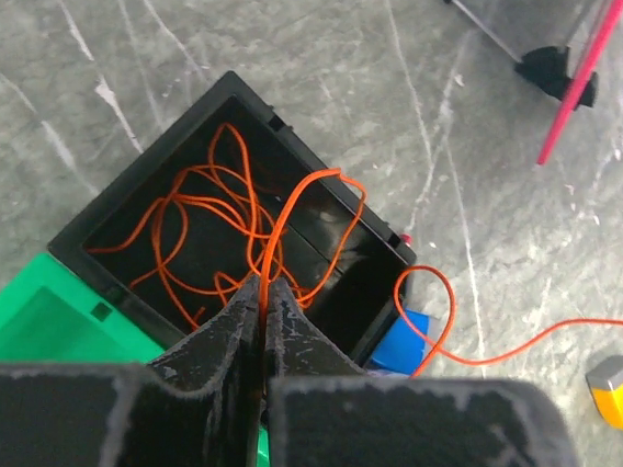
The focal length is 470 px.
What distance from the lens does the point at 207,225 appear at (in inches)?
11.55

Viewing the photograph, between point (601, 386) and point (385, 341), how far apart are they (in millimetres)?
224

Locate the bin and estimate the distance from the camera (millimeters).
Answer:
[361, 282], 319 millimeters

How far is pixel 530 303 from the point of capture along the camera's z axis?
0.40m

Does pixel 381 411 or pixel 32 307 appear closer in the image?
pixel 381 411

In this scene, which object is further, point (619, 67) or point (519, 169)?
point (619, 67)

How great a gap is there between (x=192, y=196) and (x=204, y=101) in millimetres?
79

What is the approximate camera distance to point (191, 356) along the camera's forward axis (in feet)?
0.27

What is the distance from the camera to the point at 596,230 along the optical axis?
44.5 cm

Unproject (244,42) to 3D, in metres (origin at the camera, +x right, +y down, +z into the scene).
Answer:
(-0.046, -0.131, 0.319)

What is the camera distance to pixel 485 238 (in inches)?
15.34

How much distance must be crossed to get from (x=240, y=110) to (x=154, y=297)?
120 mm

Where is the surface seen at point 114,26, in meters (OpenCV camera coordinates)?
(-0.122, -0.128, 0.285)

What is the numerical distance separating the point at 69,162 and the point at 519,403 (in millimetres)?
286

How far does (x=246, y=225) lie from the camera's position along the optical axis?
11.87 inches

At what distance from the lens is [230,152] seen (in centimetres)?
28.4

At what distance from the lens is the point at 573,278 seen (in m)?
0.43

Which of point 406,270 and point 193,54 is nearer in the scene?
point 406,270
